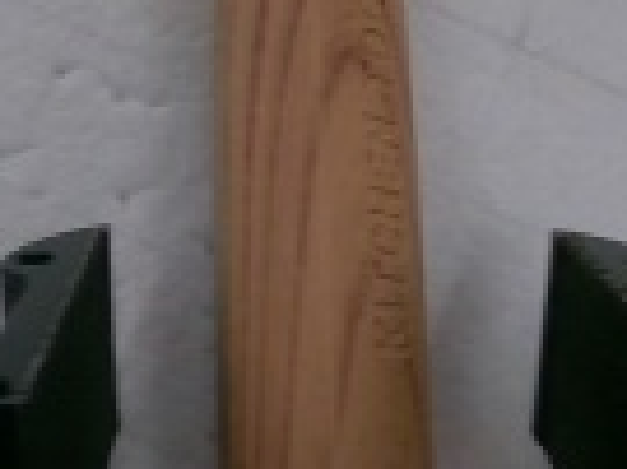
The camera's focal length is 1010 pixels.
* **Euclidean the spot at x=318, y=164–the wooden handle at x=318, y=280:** 0.011 m
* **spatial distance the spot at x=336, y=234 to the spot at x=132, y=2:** 0.041 m
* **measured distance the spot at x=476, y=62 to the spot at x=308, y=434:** 0.052 m
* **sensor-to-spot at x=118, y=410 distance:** 0.105 m
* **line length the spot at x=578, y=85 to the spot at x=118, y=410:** 0.065 m
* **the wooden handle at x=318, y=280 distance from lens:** 0.090 m
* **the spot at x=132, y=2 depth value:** 0.113 m
